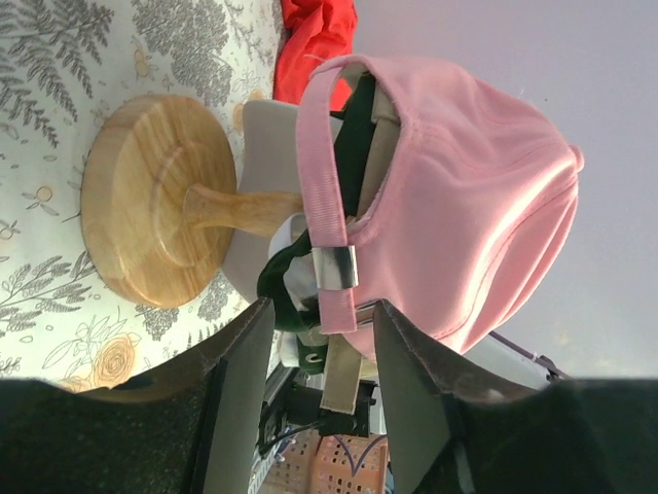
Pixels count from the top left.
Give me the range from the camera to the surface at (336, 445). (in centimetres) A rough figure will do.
94 centimetres.
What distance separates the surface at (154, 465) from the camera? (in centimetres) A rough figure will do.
6 centimetres.
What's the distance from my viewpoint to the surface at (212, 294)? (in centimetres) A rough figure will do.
39 centimetres.
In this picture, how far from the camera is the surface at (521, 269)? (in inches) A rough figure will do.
8 inches.
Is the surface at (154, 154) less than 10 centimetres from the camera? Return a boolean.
False
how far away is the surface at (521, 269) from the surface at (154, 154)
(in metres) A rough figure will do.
0.23 metres.
